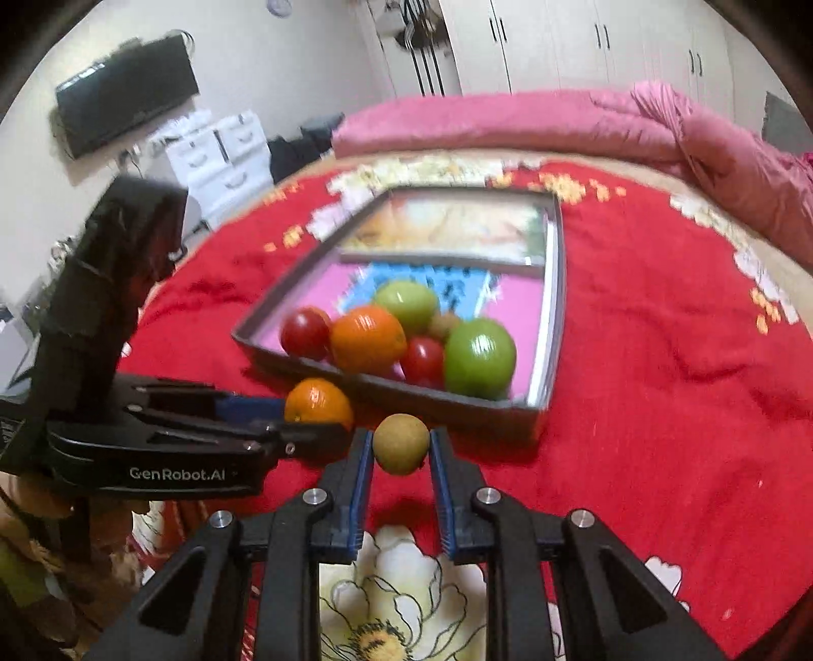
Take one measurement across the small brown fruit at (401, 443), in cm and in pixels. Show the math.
Actual span ~ 2.4 cm
Edges: (401, 414), (401, 476)
Apparent span = 476 - 414 = 62 px
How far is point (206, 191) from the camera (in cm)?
106.7
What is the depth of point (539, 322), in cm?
20.8
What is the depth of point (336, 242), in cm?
31.5
